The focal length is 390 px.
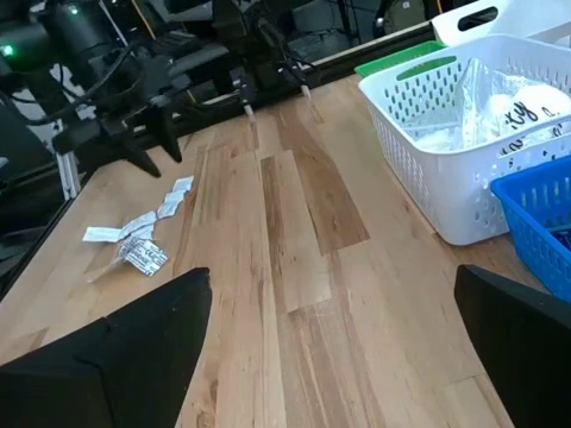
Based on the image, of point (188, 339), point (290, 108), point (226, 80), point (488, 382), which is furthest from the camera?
point (226, 80)

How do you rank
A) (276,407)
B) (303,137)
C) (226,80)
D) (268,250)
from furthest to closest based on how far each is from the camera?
(226,80) > (303,137) > (268,250) > (276,407)

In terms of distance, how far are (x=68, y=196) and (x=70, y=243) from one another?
19.3 centimetres

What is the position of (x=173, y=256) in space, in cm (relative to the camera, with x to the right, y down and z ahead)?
(-11.5, 4.4, 40.0)

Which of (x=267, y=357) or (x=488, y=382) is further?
(x=267, y=357)

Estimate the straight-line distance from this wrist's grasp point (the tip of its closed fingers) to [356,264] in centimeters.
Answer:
19.7

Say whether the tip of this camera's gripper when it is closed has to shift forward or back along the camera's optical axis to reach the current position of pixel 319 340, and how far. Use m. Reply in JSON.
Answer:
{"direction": "forward", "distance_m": 0.146}

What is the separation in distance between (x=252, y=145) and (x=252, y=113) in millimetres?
147

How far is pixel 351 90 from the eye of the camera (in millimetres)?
621

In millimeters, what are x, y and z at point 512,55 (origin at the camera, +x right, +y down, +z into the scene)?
(213, -149, 348)

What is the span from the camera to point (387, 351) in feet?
0.758

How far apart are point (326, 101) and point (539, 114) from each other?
406 mm

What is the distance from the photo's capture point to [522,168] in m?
0.229

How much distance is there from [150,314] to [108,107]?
42.1 centimetres

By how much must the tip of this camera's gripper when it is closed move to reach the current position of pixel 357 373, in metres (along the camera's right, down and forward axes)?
(0.027, 0.077, 0.118)

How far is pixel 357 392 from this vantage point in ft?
0.711

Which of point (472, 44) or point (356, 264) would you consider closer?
point (356, 264)

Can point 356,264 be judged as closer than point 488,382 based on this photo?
No

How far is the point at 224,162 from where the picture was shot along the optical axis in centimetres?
55.7

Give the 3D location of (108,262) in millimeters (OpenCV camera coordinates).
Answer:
(-196, 54, 434)

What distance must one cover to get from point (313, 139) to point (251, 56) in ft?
0.839

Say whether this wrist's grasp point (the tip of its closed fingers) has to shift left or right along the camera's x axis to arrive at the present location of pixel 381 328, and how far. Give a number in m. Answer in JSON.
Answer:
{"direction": "right", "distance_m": 0.046}

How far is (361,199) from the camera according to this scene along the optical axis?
0.369m

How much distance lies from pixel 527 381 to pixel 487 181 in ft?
0.602

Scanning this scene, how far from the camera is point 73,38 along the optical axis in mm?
417

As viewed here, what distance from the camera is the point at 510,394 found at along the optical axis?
0.267 feet

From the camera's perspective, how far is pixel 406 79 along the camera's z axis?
381mm
